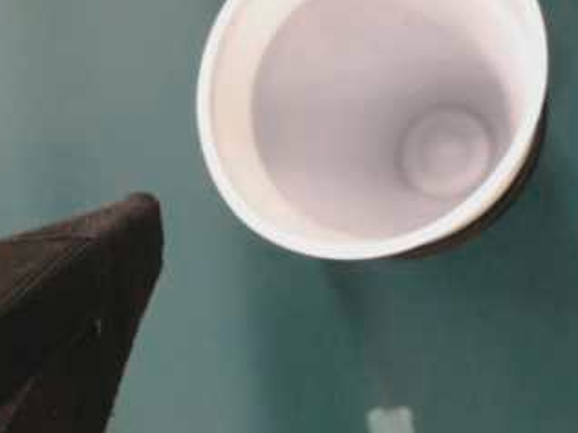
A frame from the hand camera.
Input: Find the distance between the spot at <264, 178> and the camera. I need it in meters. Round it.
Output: 0.26 m
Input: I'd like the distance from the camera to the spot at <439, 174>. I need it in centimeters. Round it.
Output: 31 cm
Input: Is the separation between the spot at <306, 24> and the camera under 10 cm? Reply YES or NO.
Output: NO
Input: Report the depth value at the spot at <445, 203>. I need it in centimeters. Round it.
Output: 30 cm
